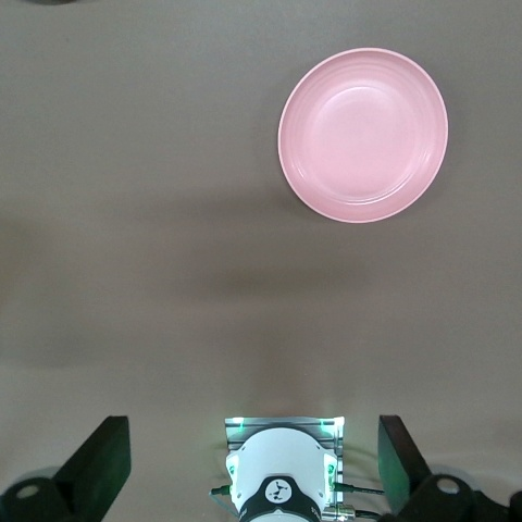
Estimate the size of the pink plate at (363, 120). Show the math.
True size: about 19.7 cm
Opposite edges: (363, 49), (363, 222)
Size in pixels = 222 - 49 = 173 px
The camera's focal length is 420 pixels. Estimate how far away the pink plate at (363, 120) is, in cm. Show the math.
Depth = focal length * true size / size in pixels = 420 * 19.7 / 173 = 47.8 cm
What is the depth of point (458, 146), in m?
0.515
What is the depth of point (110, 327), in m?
0.620
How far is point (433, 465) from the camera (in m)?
0.719
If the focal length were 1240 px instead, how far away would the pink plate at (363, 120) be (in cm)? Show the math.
Depth = focal length * true size / size in pixels = 1240 * 19.7 / 173 = 141.2 cm
